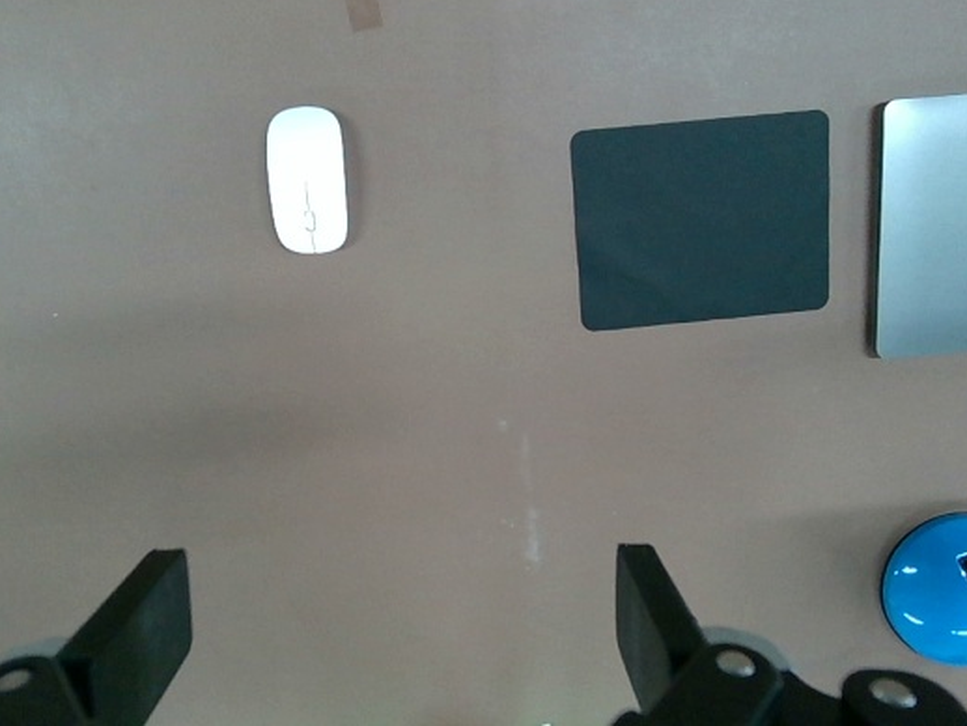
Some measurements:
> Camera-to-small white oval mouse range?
about 0.564 m
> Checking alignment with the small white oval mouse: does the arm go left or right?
left
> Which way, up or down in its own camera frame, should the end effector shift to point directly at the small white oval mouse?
up
